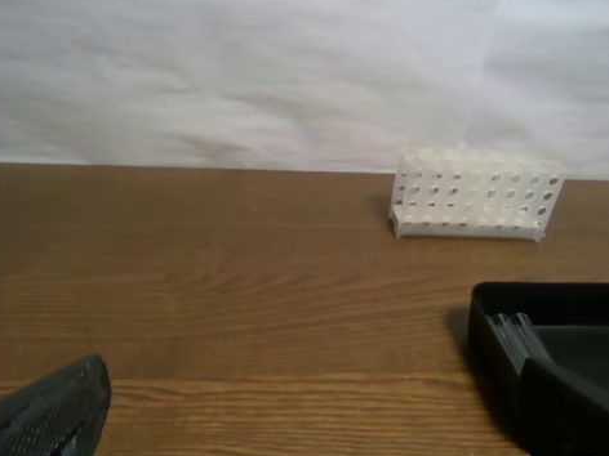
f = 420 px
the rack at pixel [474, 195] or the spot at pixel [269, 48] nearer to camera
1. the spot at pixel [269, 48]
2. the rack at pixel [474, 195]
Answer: 2. the rack at pixel [474, 195]
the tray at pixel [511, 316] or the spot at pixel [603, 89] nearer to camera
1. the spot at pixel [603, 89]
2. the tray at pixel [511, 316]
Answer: 2. the tray at pixel [511, 316]
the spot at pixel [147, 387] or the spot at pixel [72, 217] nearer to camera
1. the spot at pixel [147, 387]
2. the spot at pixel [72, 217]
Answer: 1. the spot at pixel [147, 387]
